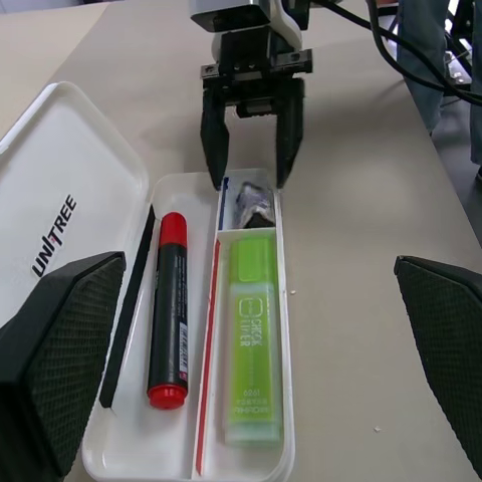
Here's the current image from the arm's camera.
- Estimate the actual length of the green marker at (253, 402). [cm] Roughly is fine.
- about 12 centimetres
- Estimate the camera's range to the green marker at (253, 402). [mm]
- about 189 millimetres
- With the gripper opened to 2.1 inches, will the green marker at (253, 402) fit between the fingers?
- yes
